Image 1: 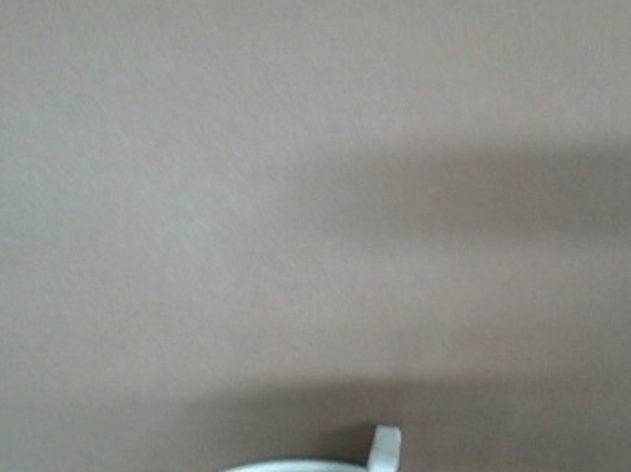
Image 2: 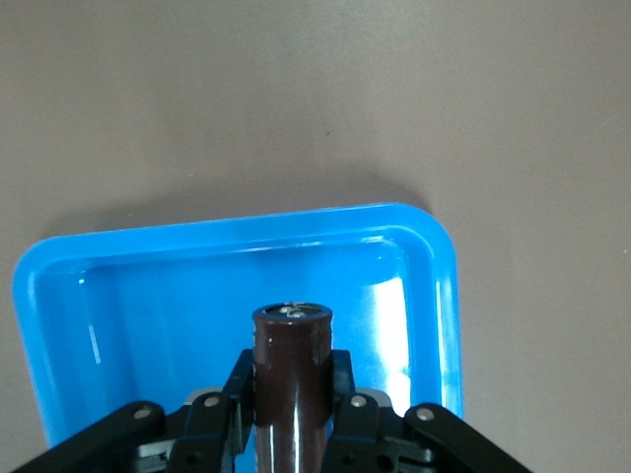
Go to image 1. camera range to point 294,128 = 9.4 inches
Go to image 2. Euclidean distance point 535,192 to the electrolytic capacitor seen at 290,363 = 7.4 inches
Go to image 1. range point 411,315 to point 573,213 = 2.5 inches
